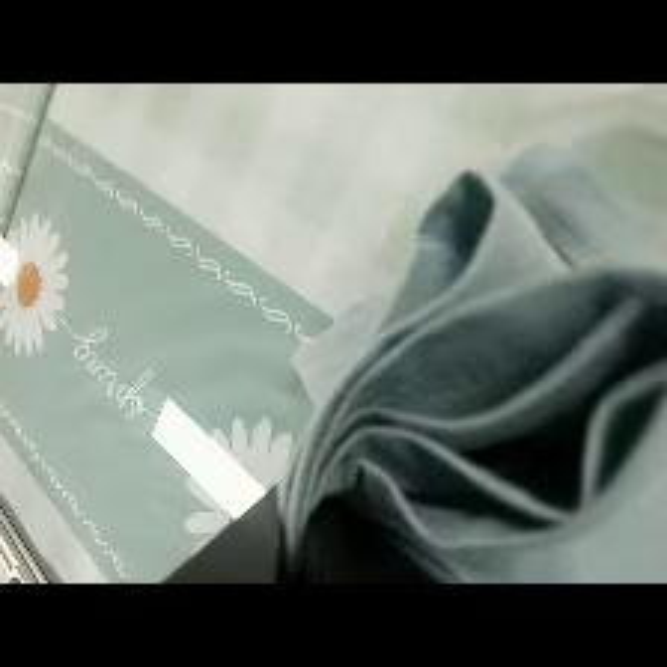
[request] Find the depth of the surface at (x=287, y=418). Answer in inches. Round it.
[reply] 15 in
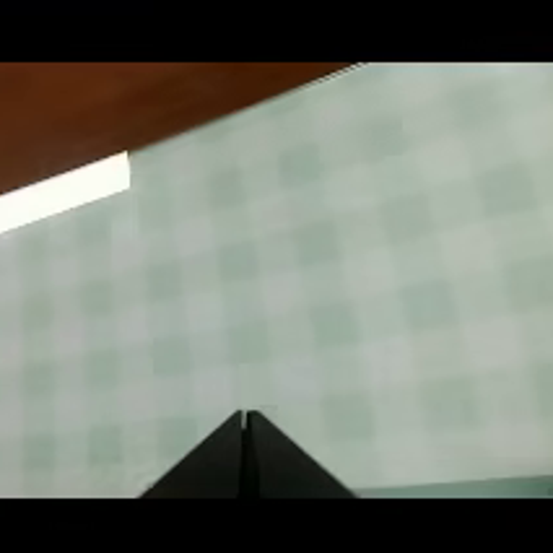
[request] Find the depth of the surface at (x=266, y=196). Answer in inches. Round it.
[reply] 21 in
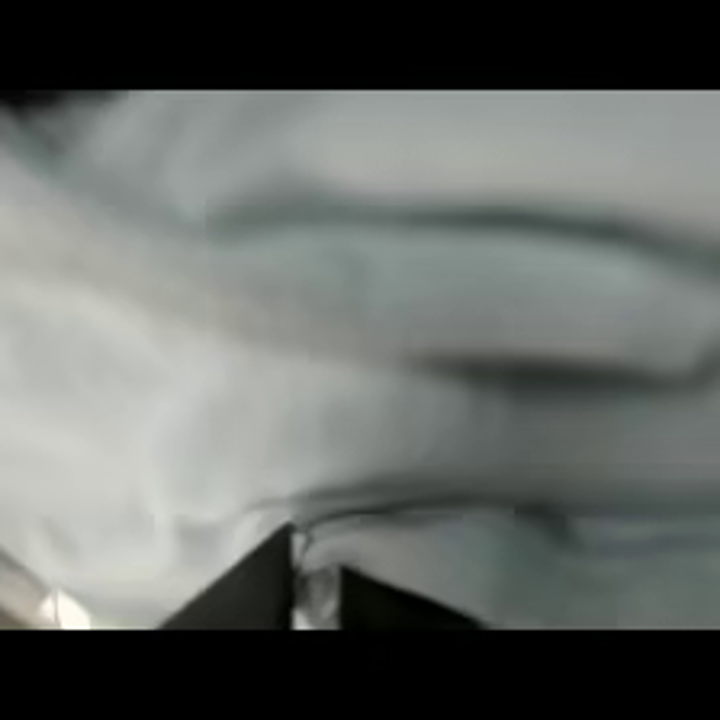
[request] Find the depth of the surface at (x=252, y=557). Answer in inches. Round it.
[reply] 7 in
